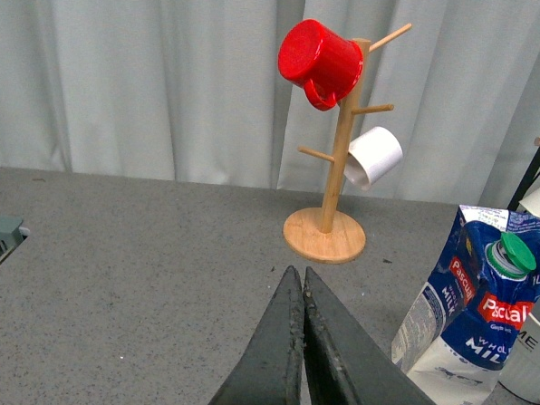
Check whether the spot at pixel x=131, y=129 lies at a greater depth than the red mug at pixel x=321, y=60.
Yes.
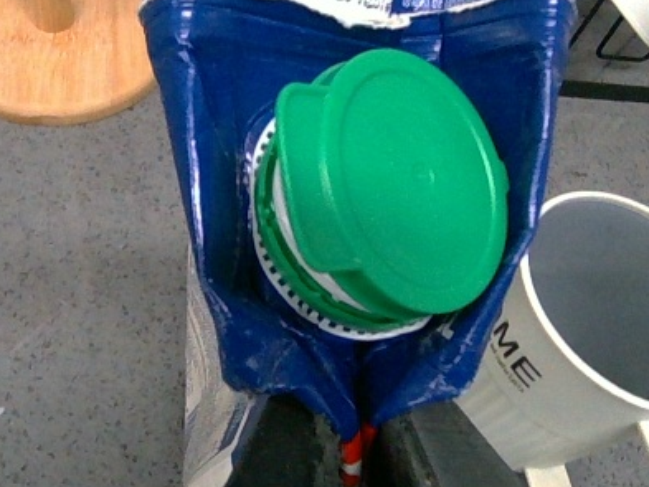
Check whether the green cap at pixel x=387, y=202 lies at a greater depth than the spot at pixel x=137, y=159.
No.
